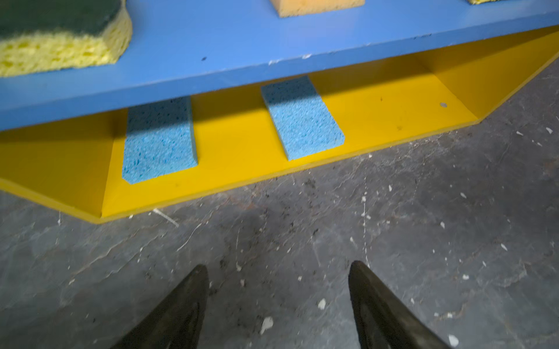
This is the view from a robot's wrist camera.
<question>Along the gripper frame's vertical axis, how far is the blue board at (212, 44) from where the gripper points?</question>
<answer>Up by 9.7 cm</answer>
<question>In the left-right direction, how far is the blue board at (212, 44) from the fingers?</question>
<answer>Left by 4.4 cm</answer>
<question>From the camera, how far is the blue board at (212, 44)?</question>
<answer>13.0 cm</answer>
